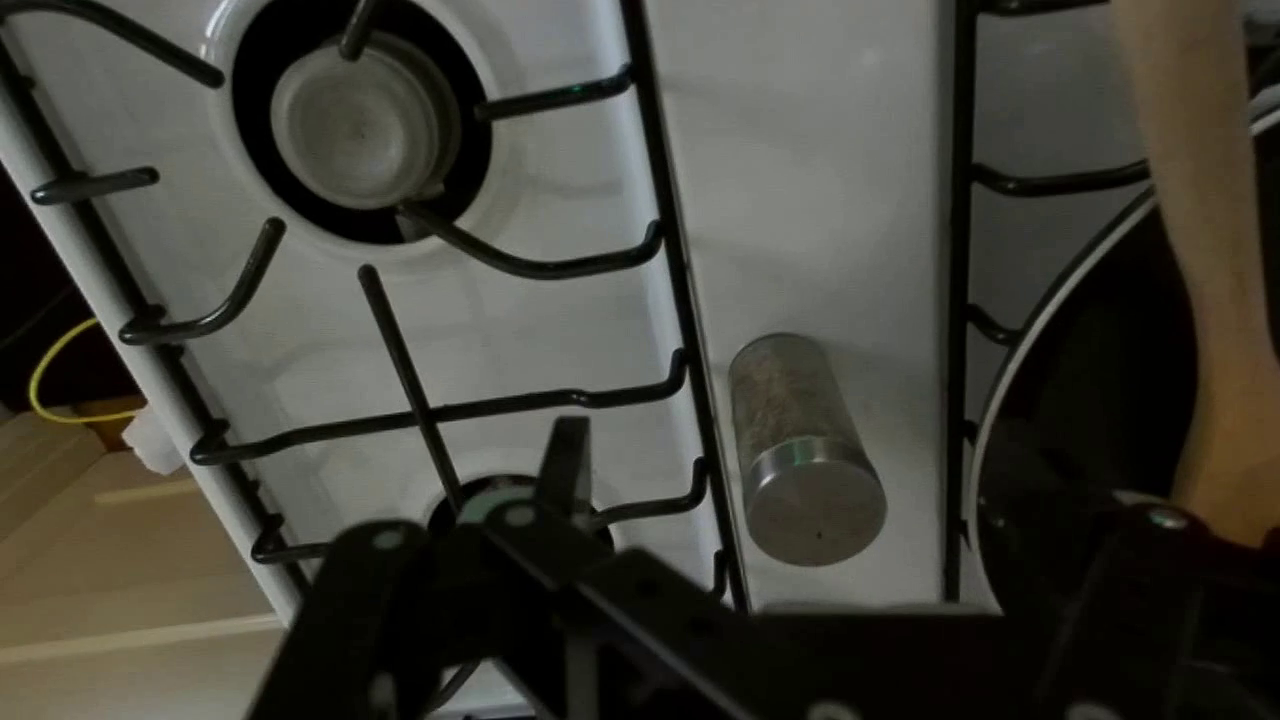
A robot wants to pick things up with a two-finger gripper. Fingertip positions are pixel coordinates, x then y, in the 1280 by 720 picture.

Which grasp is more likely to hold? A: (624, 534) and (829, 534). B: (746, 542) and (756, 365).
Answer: B

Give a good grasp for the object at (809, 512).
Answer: [[709, 480], [898, 440]]

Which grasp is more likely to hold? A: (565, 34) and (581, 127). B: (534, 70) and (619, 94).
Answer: A

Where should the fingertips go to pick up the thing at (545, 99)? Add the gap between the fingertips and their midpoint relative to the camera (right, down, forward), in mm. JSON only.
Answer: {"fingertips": [[552, 42], [570, 125]], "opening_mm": 29, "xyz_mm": [-30, -100, 264]}

